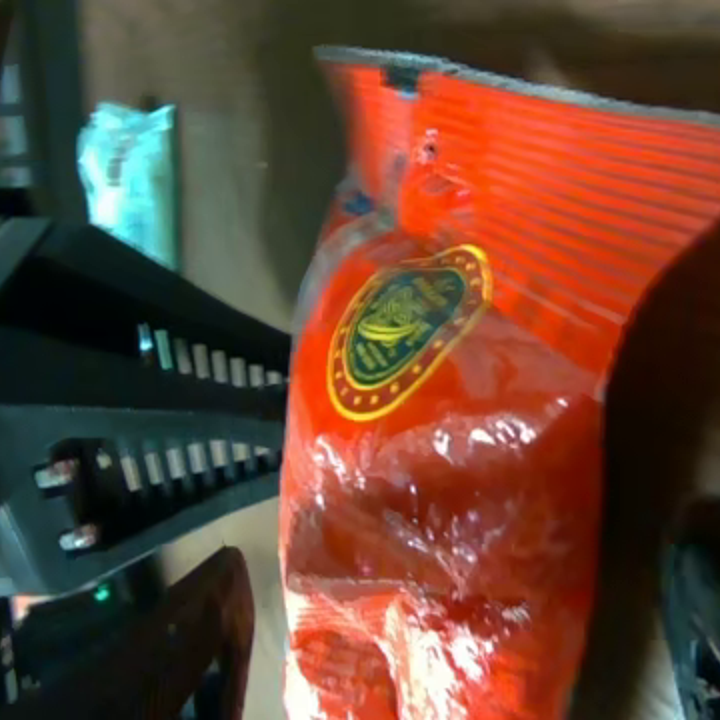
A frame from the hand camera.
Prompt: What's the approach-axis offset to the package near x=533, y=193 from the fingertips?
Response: 1.6 cm

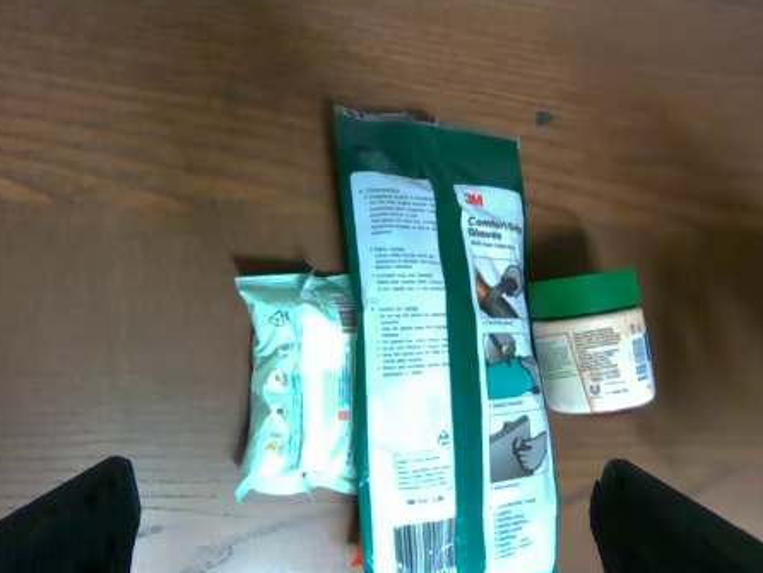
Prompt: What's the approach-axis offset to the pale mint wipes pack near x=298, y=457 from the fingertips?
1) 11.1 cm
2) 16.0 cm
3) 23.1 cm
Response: 2

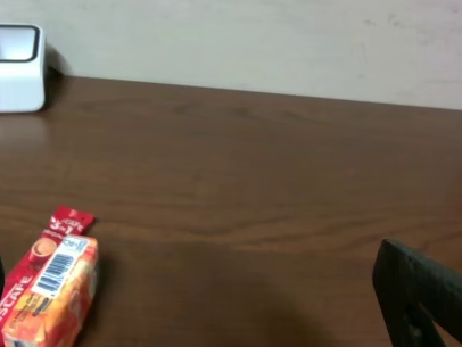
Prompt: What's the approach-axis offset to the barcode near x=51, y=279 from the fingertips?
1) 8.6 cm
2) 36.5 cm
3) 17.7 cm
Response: 1

